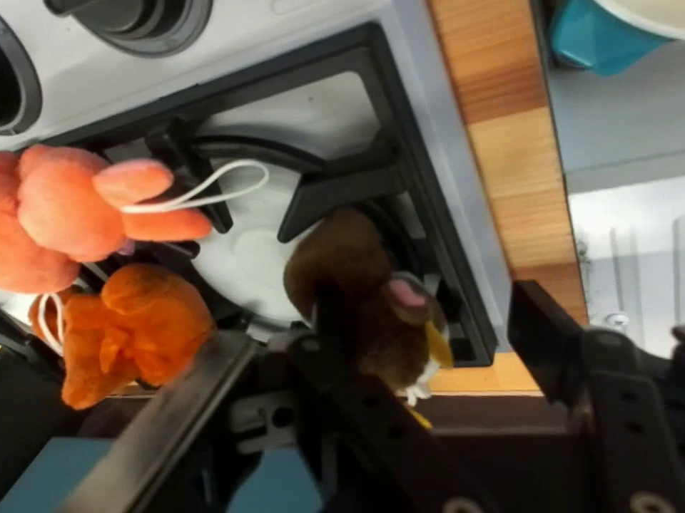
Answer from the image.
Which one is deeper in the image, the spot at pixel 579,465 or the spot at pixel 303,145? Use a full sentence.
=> Comparing how far the spot at pixel 303,145 and the spot at pixel 579,465 are from the camera, the farther is the spot at pixel 303,145.
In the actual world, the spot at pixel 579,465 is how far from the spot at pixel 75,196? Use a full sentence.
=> The distance of the spot at pixel 579,465 from the spot at pixel 75,196 is about 146 mm.
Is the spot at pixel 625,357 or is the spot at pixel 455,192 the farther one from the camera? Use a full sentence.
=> Out of the spot at pixel 625,357 and the spot at pixel 455,192, the one further from the camera is the spot at pixel 455,192.
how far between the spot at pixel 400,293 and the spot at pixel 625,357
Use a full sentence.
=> Measured point to point, the spot at pixel 400,293 and the spot at pixel 625,357 are 57 mm apart.
